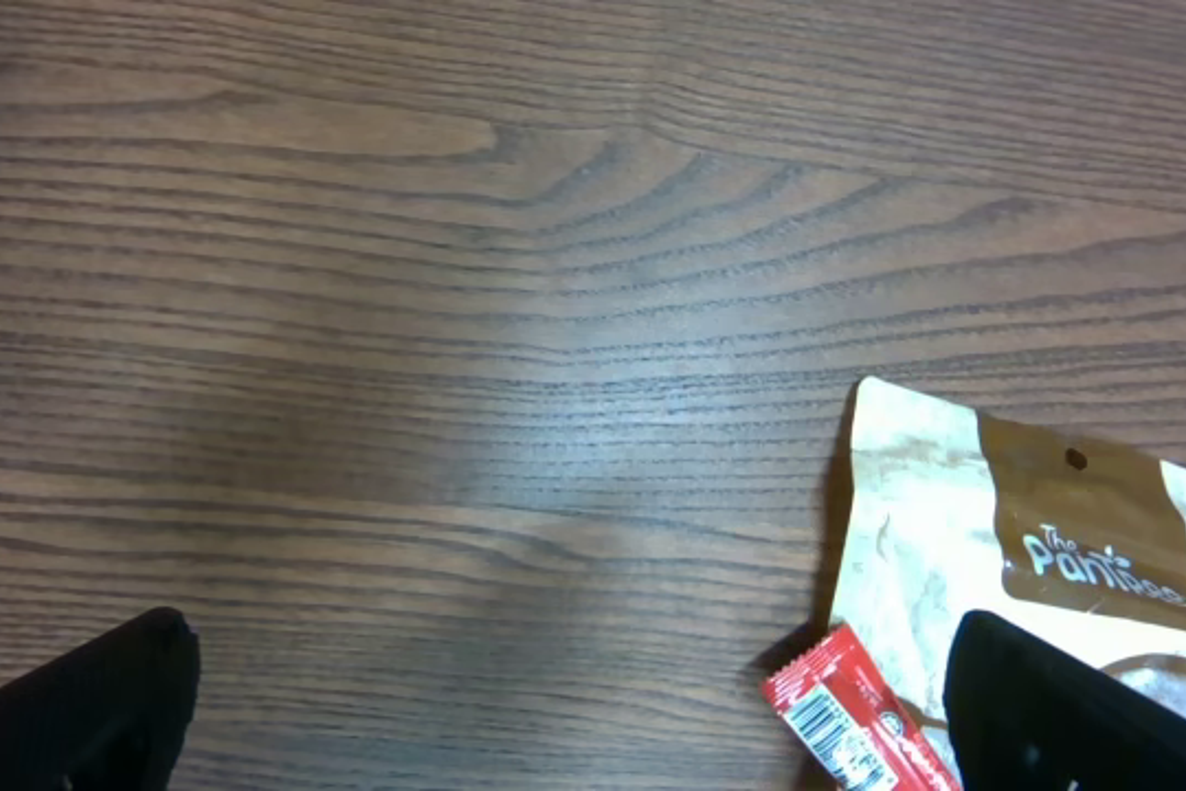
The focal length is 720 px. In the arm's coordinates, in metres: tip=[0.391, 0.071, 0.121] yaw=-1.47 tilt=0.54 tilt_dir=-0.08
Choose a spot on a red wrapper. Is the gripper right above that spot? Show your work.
Red wrapper: pixel (831, 695)
Spot straight below the gripper: (516, 537)
Offset right in the image ≈ 0.094 m
Offset up in the image ≈ -0.046 m
Image right, in the arm's axes = (cos(yaw), sin(yaw)) = (cos(-1.47), sin(-1.47)) = (0.101, -0.995)
Image up, in the arm's axes = (-sin(yaw), cos(yaw)) = (0.995, 0.101)
Move = offset right × image right + offset up × image up = 0.094 × (0.101, -0.995) + (-0.046) × (0.995, 0.101) = (-0.036, -0.098) m
Goal = tip + move = (0.391, 0.071) + (-0.036, -0.098) = (0.355, -0.027) m
Distance to move = √((-0.036)² + (-0.098)²) = 0.104 m
Lined up (within 0.02 m)? 0.104 ≥ 0.02, so no
